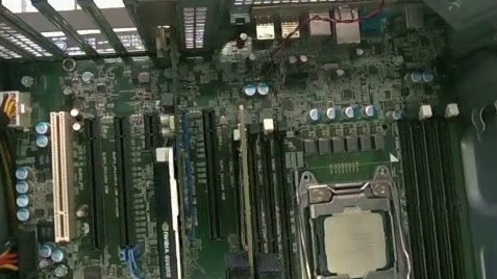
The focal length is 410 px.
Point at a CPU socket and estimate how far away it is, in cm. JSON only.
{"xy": [355, 257], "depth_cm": 28.7}
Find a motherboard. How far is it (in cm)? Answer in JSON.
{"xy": [130, 133], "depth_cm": 29.0}
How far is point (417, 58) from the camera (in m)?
0.312
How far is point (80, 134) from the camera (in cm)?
28.7
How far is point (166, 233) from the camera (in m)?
0.220
